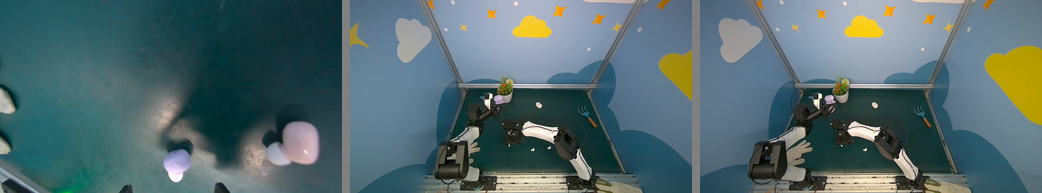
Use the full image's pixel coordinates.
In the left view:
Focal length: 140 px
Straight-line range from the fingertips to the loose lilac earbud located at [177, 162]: 2 centimeters.
